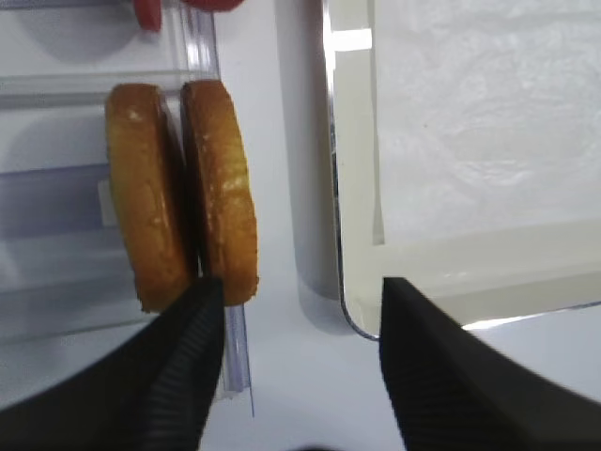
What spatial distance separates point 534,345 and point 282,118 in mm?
233

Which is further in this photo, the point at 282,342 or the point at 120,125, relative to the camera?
the point at 282,342

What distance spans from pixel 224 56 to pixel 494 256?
0.678 feet

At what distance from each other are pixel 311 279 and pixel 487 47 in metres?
0.171

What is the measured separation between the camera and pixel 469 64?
27.0cm

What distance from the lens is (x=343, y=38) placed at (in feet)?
0.831

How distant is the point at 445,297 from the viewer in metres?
0.296

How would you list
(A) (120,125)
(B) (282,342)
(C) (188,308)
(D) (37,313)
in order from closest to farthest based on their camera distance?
(C) (188,308), (A) (120,125), (D) (37,313), (B) (282,342)

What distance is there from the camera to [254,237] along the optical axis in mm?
161

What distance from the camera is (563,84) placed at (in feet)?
0.930

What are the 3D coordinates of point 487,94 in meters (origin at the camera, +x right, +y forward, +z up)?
(0.111, 0.275, 0.065)

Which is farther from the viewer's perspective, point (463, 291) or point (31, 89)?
point (463, 291)

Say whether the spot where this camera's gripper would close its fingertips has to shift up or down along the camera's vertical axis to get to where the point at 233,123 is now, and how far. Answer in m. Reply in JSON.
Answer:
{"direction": "up", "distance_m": 0.056}

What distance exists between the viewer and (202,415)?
102 millimetres

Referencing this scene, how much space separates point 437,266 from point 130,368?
24.5 centimetres

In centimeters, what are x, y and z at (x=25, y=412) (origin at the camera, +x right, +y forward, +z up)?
(-3.6, 6.1, -2.7)

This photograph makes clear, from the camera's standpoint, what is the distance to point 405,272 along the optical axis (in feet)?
0.945

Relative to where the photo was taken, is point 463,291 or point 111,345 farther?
point 463,291

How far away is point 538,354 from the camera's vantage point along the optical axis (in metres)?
0.322

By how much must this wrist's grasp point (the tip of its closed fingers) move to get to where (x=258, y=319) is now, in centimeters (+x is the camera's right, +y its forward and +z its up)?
(-2.7, 15.7, -4.2)

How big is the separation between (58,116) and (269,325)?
0.537 ft

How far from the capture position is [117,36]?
0.769ft

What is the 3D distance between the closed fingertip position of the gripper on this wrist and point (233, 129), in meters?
0.072

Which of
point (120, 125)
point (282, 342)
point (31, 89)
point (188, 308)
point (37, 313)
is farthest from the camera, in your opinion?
point (282, 342)

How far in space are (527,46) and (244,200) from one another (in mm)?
213

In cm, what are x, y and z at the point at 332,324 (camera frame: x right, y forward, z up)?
(2.0, 28.8, -7.5)

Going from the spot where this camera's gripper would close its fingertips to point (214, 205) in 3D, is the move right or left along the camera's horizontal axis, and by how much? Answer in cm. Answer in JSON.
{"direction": "left", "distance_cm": 3.0}
